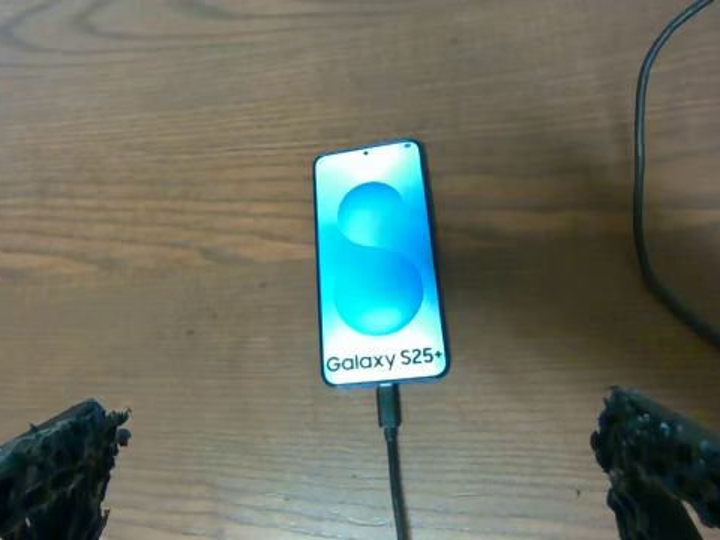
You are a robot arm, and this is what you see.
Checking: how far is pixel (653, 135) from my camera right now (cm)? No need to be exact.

31 cm

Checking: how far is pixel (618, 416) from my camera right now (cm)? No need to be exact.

9 cm

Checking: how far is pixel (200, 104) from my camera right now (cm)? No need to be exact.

38 cm

